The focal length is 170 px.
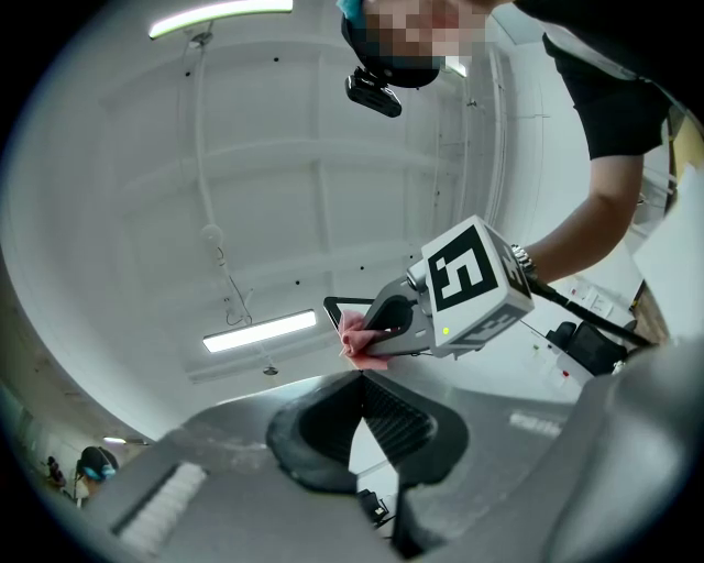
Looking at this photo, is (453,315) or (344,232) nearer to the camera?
(453,315)

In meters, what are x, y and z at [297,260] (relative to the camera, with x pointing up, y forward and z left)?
(0.344, 2.198, 0.812)

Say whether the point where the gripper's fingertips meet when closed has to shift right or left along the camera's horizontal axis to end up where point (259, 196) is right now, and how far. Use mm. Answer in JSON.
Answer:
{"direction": "left", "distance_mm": 1158}

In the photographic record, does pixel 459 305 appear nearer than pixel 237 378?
Yes

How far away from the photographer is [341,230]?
7.568 feet

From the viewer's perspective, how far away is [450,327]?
0.114 metres

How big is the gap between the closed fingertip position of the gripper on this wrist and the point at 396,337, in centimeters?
9.1

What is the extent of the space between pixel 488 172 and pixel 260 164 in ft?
11.574

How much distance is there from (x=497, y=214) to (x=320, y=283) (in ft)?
10.790

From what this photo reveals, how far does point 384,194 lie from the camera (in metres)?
2.347

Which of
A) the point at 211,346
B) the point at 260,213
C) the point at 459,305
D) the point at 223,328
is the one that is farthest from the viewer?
the point at 223,328

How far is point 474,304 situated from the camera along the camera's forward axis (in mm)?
97

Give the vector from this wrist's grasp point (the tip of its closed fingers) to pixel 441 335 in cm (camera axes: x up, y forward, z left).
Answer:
(1.3, 1.0, -5.9)

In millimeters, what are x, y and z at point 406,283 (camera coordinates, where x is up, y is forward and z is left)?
(2, 204, -62)

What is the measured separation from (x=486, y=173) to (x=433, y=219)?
1.319m

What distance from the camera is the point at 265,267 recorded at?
203.3cm

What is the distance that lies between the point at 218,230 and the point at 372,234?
6.685 feet

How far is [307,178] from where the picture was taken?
181.3 cm

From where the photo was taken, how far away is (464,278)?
0.109 meters

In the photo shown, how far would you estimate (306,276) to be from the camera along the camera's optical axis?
231.9 cm

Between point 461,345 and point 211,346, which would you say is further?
point 211,346

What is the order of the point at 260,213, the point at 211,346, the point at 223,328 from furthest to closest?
the point at 223,328, the point at 260,213, the point at 211,346

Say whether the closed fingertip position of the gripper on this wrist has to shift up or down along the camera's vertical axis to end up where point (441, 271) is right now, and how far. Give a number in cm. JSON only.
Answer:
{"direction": "up", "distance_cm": 6.6}

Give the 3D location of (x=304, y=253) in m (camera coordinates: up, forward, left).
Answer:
(0.435, 2.207, 0.723)

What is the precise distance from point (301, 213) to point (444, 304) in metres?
2.215

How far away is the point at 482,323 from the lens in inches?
3.79

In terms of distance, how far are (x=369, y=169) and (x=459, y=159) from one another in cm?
212.4
